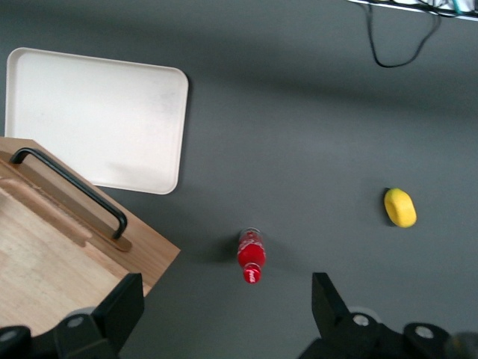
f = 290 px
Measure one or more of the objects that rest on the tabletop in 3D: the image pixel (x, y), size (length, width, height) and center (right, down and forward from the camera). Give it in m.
red soda bottle: [251, 253], [0.048, 0.042, 0.188], [0.023, 0.134, 0.553] m
yellow lemon: [399, 207], [0.079, 0.043, 0.054], [0.338, 0.059, 0.605] m

